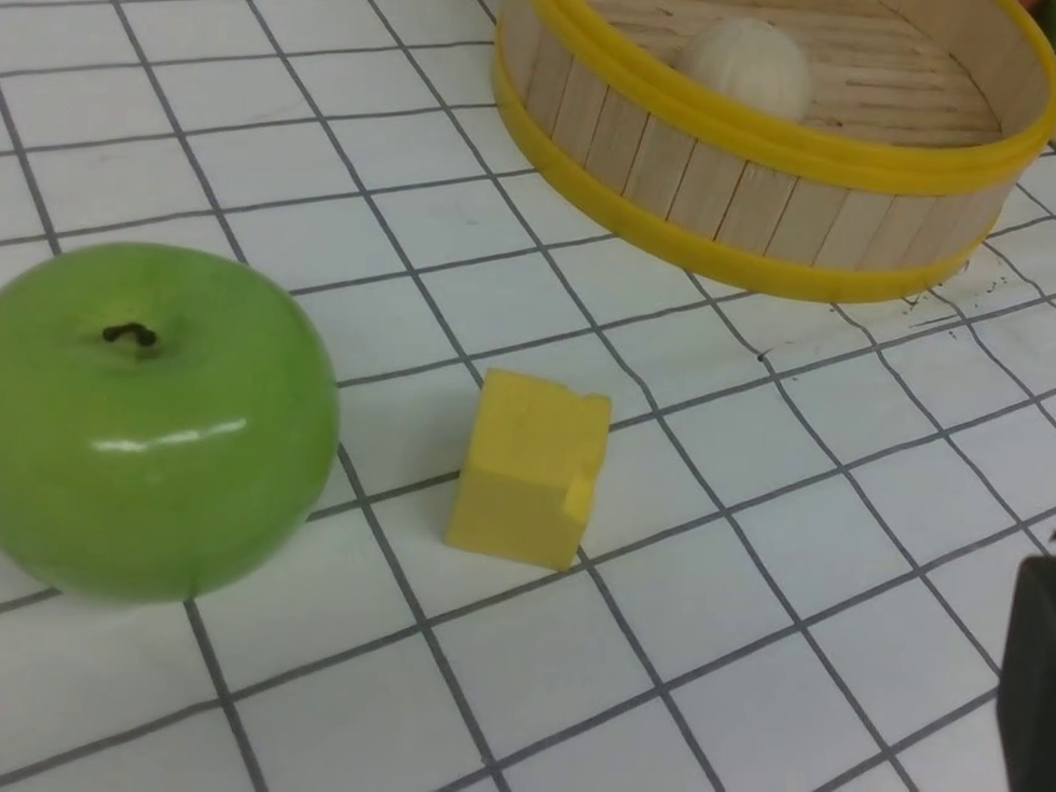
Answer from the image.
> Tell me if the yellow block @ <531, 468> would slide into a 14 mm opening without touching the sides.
No.
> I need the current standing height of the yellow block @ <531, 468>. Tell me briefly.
It stands 35 mm high.
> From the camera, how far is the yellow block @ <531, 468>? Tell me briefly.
Its depth is about 282 mm.
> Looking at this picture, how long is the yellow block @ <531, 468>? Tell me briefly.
Roughly 48 mm at its longest.
